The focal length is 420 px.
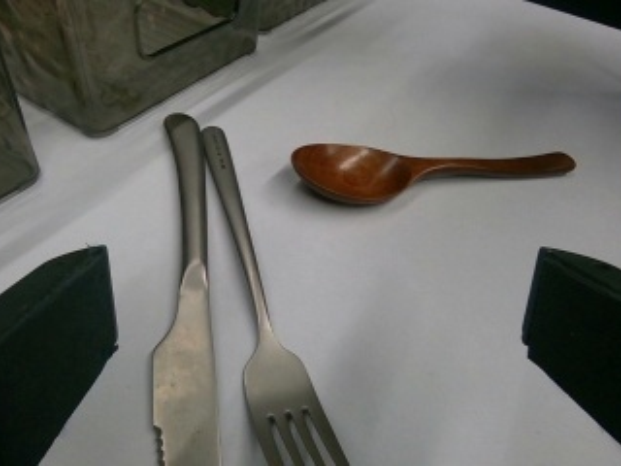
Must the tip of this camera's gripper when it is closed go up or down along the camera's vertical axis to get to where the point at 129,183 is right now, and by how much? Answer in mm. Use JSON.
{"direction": "up", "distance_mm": 31}

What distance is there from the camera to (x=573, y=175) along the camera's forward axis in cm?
27.2

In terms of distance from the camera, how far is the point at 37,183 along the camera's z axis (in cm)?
18.6

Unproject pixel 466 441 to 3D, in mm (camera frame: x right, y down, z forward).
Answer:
(54, 72, 149)

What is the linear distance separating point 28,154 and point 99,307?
0.140 metres

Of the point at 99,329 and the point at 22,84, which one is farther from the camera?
the point at 22,84

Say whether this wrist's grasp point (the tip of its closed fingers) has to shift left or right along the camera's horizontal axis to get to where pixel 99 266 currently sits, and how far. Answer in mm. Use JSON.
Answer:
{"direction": "left", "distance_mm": 41}

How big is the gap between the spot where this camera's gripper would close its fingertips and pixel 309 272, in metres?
0.070

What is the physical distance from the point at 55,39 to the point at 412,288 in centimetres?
19.4

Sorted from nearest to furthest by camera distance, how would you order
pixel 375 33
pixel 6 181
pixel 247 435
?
1. pixel 247 435
2. pixel 6 181
3. pixel 375 33

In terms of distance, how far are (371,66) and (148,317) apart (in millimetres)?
251

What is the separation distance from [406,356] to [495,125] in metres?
0.199

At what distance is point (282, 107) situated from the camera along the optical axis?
26.2cm

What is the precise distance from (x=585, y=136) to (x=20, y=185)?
349mm

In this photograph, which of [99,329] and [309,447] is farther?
[309,447]

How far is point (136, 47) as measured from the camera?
20.3cm

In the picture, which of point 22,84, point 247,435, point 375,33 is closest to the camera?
point 247,435

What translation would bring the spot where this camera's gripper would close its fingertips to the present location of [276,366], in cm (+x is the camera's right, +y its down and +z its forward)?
(-1.4, 4.1, 3.8)

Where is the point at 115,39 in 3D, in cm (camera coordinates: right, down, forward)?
(-9.1, -9.0, 18.9)

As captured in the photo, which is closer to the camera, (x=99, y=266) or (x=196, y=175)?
(x=99, y=266)

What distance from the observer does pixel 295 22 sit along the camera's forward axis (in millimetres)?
348

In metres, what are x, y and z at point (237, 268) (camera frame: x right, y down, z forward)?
(-0.031, 0.015, 0.177)

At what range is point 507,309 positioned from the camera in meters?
0.191

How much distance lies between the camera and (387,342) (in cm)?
16.8

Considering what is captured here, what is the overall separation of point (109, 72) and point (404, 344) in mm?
183

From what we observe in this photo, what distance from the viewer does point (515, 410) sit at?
0.526ft

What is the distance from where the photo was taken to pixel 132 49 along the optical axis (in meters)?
0.201
